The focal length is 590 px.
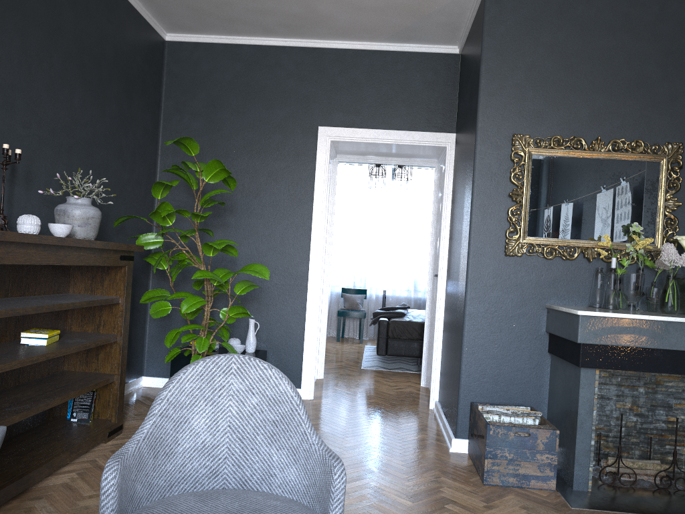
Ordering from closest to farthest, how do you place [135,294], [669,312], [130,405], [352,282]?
[669,312]
[130,405]
[135,294]
[352,282]

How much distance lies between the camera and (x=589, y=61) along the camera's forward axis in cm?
374

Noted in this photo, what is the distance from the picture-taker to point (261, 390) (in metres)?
1.88

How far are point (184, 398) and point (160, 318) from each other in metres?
3.42

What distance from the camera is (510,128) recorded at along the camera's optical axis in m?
3.76

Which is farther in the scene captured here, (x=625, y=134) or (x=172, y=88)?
(x=172, y=88)

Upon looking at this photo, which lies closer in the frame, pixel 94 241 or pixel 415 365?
pixel 94 241

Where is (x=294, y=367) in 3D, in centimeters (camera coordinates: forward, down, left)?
(498, 84, 41)

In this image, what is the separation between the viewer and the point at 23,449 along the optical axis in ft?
9.85

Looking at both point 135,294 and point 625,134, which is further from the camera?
point 135,294

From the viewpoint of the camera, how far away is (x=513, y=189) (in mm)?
3717

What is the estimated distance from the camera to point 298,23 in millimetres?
4640

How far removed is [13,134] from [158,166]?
1.98 m

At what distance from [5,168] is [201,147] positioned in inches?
91.5

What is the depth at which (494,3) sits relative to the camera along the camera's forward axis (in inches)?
149

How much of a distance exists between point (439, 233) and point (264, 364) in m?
4.09

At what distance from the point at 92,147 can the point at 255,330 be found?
6.37 feet

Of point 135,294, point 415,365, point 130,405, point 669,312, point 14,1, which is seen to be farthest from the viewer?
point 415,365

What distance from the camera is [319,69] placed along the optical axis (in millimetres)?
4982

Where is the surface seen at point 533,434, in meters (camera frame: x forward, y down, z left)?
(3.17, 0.89, -1.02)

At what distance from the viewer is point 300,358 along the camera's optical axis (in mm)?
4979

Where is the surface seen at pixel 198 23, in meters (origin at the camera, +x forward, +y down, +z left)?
(4.77, -1.96, 1.16)

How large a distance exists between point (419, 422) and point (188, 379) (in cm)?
292
